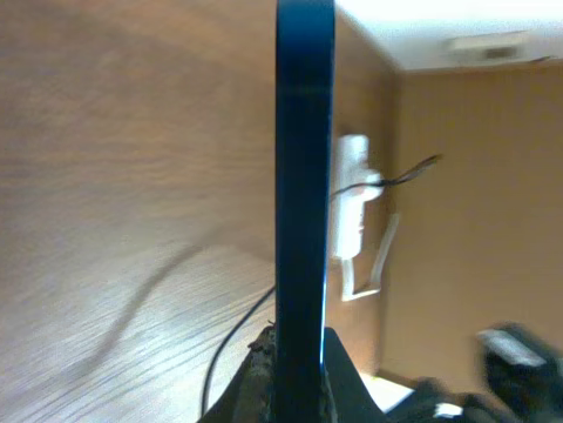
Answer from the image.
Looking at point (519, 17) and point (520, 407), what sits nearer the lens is point (520, 407).
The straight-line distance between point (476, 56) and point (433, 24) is 21.2cm.
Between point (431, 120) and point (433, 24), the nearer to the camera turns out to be point (433, 24).
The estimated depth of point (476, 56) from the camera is 76.6cm.
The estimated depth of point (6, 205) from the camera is 21.5cm.
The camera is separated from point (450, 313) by 93.2cm.
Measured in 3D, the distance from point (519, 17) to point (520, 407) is 60.2cm.
